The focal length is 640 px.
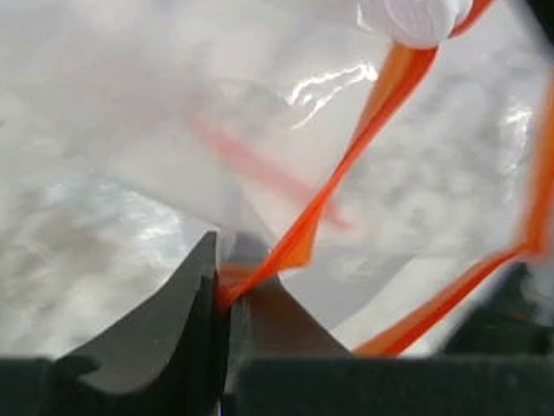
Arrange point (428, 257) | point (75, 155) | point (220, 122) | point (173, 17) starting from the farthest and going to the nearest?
point (428, 257) > point (220, 122) > point (173, 17) > point (75, 155)

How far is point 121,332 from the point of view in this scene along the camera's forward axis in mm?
88

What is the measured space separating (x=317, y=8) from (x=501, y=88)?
0.893 ft

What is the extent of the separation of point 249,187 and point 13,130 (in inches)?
6.66

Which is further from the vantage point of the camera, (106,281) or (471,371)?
(106,281)

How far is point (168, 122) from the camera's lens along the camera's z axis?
40.6cm

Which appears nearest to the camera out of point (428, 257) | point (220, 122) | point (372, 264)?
point (220, 122)

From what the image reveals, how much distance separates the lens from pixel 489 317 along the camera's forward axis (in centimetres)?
63.2

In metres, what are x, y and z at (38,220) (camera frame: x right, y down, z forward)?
(-0.135, 0.007, 0.357)

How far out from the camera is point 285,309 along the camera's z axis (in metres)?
0.097

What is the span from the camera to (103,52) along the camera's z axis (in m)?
0.374

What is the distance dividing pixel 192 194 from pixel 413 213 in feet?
0.787

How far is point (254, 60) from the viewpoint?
0.449 m

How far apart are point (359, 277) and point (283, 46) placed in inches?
7.93

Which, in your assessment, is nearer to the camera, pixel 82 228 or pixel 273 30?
pixel 82 228

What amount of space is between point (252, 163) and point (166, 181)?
72mm

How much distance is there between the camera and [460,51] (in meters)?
0.614

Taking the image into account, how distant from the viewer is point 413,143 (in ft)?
1.888

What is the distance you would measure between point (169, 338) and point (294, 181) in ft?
1.311

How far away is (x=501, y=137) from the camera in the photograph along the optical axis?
671 millimetres

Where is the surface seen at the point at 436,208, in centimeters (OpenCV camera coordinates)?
(14.9, 0.0, 60.4)

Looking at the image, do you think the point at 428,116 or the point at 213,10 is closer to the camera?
the point at 213,10

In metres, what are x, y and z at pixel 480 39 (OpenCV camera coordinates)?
(0.204, -0.169, 0.634)
